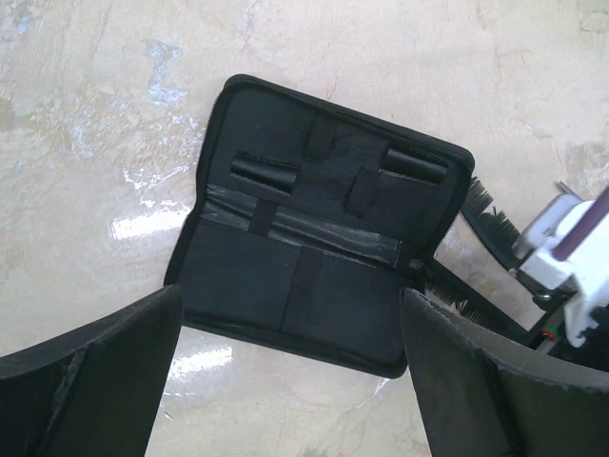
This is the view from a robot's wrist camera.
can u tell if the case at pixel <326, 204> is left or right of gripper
It's right for the case at pixel <326, 204>.

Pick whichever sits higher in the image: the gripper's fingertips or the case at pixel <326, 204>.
In the image, the case at pixel <326, 204> appears higher than the gripper's fingertips.

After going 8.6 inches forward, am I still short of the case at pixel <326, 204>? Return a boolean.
False

